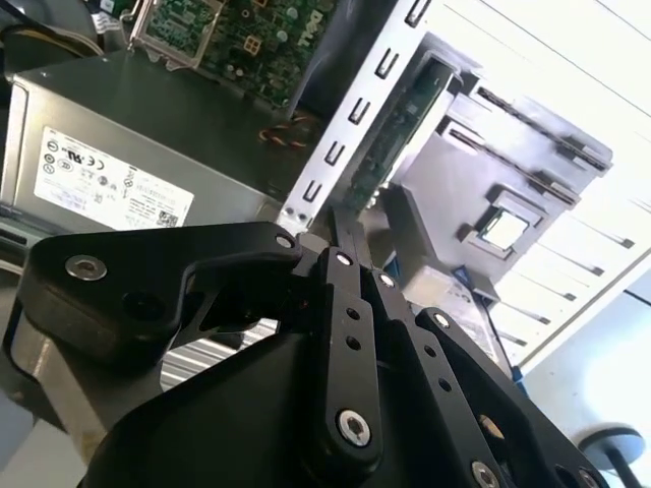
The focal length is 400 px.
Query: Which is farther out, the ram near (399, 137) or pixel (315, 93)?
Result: the ram near (399, 137)
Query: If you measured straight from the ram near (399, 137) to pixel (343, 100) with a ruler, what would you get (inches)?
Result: 4.8 inches
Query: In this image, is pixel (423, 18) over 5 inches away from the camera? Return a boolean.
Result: true
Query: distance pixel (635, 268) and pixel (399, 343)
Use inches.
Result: 17.8 inches
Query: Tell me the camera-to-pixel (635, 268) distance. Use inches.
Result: 16.7 inches
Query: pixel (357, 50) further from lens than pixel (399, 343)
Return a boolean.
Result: true
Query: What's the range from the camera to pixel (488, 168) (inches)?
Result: 14.1 inches
